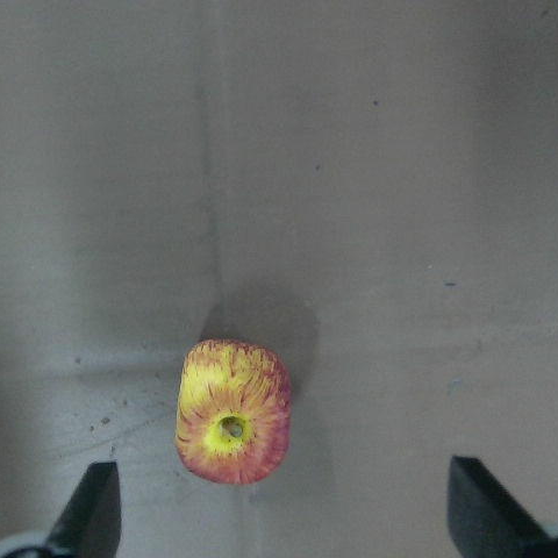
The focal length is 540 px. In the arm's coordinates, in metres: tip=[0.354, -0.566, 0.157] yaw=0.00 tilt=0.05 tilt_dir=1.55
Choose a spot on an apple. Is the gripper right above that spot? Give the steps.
Apple: pixel (231, 438)
Going straight down, the gripper lands at: (267, 390)
Gap right in the picture ≈ -0.018 m
Gap up in the picture ≈ -0.022 m
Picture right, in the arm's axes = (cos(yaw), sin(yaw)) = (cos(0.00), sin(0.00)) = (1.000, 0.000)
Picture up, in the arm's axes = (-sin(yaw), cos(yaw)) = (0.000, 1.000)
Move = gap right * picture right + gap up * picture up = -0.018 * (1.000, 0.000) + (-0.022) * (0.000, 1.000) = (-0.018, -0.022) m
Target = tip + move = (0.354, -0.566) + (-0.018, -0.022) = (0.336, -0.588) m
Length of the move = sqrt((-0.018)^2 + (-0.022)^2) = 0.028 m
Lined up (within 0.02 m)? 0.028 >= 0.02, so no
